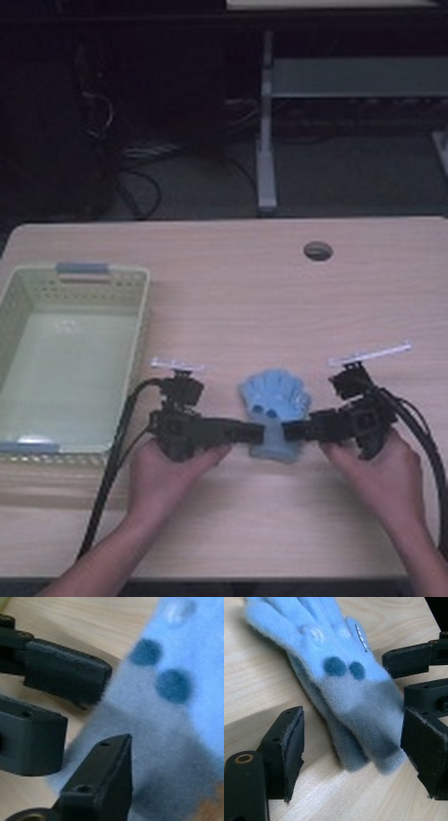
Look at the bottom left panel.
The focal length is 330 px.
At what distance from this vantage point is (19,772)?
120 millimetres

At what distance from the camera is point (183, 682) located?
0.123 meters

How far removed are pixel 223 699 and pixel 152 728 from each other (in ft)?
0.093

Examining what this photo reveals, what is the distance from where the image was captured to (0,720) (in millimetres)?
113

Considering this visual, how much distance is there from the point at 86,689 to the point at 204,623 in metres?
0.065

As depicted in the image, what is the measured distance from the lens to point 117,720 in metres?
0.133

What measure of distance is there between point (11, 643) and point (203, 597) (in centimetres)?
8.9

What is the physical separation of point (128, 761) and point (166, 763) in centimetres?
3.1

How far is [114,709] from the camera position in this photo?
13.5 cm

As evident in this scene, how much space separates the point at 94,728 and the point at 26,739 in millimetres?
30

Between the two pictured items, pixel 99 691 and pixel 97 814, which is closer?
pixel 97 814

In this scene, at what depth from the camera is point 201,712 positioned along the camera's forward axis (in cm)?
11.7

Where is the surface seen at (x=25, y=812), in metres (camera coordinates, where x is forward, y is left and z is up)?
(0.070, 0.017, -0.021)

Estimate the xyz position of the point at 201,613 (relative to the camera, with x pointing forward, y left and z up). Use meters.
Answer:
(0.130, -0.035, 0.038)

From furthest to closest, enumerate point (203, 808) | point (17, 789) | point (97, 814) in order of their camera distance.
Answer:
point (17, 789) > point (203, 808) > point (97, 814)

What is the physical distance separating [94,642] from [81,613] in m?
0.027

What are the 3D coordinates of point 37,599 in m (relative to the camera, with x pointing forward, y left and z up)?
(0.249, 0.049, 0.074)

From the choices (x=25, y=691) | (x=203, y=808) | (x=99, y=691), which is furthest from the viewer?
(x=25, y=691)

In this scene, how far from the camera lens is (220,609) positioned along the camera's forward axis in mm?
126

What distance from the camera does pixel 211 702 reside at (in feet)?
0.381

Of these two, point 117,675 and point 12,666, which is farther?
point 12,666

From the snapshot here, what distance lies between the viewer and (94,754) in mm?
86

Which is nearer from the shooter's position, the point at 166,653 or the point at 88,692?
the point at 166,653
